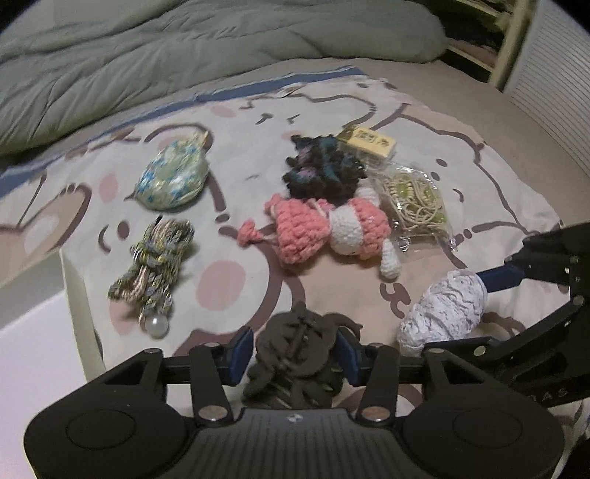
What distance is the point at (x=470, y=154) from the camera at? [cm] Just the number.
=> 36.9
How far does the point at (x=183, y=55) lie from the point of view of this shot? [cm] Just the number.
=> 41.7
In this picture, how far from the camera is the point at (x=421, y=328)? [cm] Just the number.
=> 16.2
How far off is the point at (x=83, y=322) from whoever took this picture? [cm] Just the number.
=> 16.7
